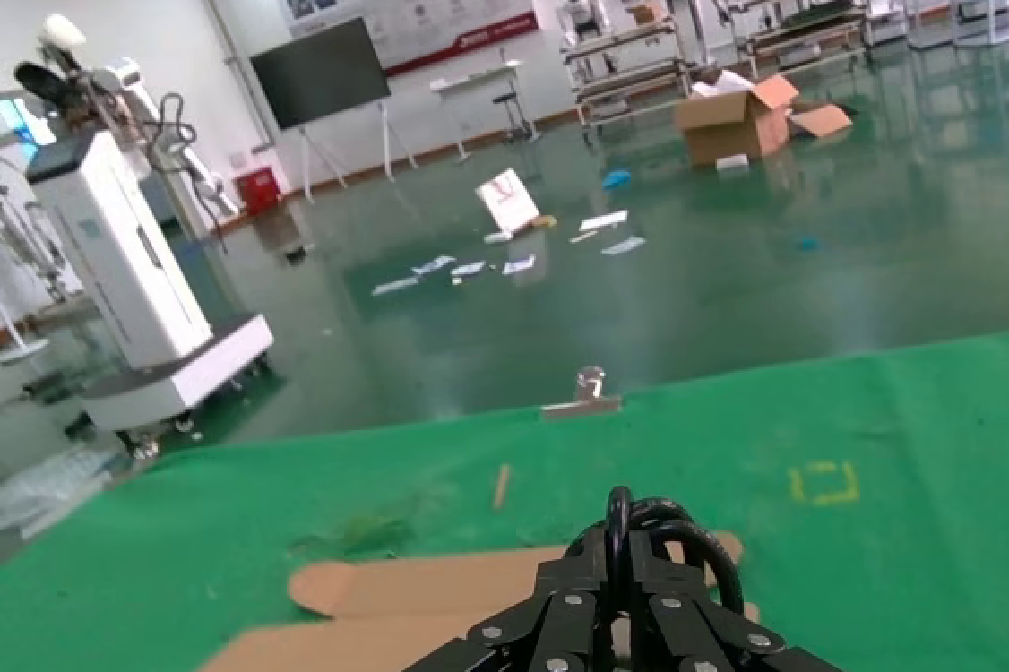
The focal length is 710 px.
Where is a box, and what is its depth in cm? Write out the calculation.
Location: (739, 124)
Opposite edges: (687, 139), (787, 111)
Apparent size = √((787 − 687)² + (139 − 111)²) = 104 px
Actual size ≈ 60.9 cm
Depth = focal length × actual size / apparent size = 710 × 60.9 / 104 = 415.8 cm
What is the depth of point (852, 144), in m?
4.14
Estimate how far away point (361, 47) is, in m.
7.31
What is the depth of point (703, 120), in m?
4.11
